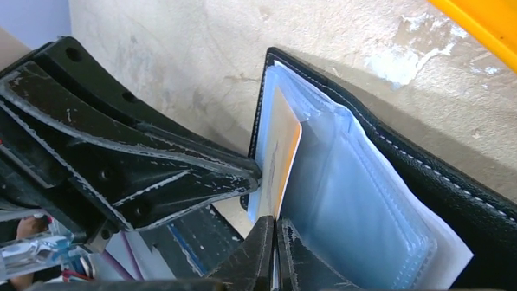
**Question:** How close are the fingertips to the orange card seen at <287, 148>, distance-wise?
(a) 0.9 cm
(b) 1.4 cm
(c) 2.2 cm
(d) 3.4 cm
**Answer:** (d)

